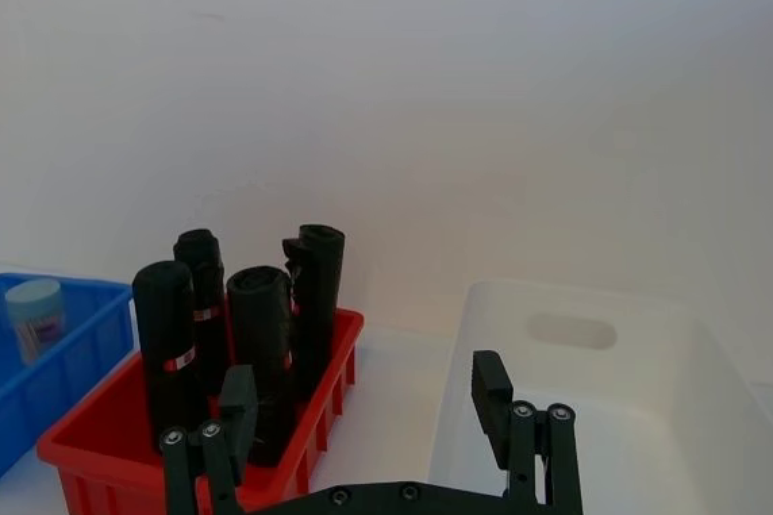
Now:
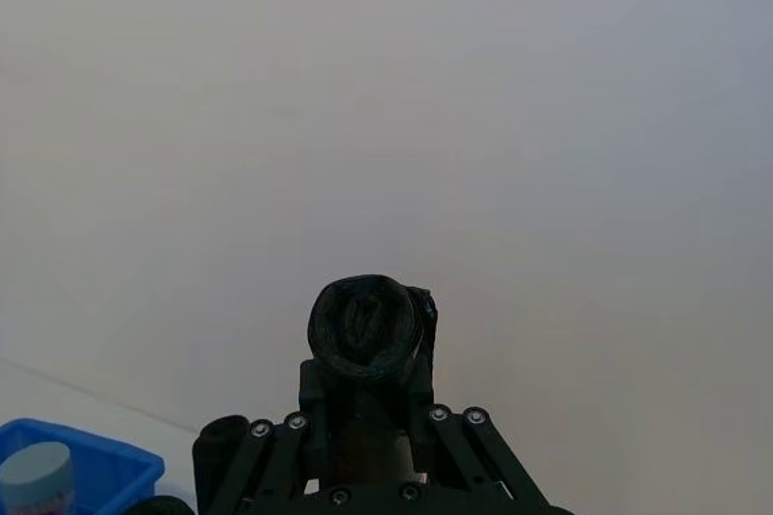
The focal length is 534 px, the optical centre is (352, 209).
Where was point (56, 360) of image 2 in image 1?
[1, 245]
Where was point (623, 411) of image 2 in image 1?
[450, 213]
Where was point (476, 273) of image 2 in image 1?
[357, 131]
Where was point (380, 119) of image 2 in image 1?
[286, 22]
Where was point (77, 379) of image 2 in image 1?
[25, 258]
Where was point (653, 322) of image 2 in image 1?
[466, 153]
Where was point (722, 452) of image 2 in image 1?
[504, 229]
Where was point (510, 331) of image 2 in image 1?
[380, 170]
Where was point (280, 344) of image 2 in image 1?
[213, 201]
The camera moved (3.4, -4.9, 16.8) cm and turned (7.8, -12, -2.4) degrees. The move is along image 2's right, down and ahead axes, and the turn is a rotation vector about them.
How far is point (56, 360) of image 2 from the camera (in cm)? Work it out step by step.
Match in image 1: (1, 245)
Lens distortion: small
Corrected for the turn = (1, 245) rotated by (-7.8, 12, 2.4) degrees = (137, 300)
Disparity in x = 137 - 56 = 81 px
Pixels from centre = 137 - 352 = -215 px
Depth = (focal length * move right - pixels from centre * move ahead) / disparity = (534 * 3.4 - (-215) * 16.8) / 81 = (1815.6 - (-3612)) / 81 = 5427.6 / 81 = 67.0 cm
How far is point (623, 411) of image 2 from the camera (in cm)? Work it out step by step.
Match in image 1: (450, 213)
Lens distortion: small
Corrected for the turn = (450, 213) rotated by (-7.8, 12, 2.4) degrees = (572, 296)
Disparity in y = 296 - 411 = -115 px
Pixels from centre = 296 - 209 = 87 px
Depth = (focal length * move down - pixels from centre * move ahead) / disparity = (534 * (-4.9) - 87 * 16.8) / (-115) = (-2616.6 - 1461.6) / (-115) = -4078.2 / (-115) = 35.5 cm
